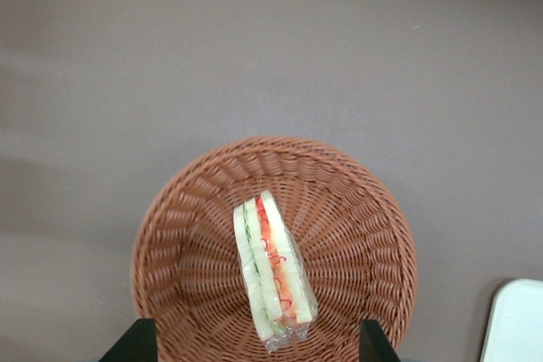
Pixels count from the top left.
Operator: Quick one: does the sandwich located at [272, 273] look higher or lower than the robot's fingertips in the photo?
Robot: higher
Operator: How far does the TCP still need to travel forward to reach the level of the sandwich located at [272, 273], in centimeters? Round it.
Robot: 14 centimetres
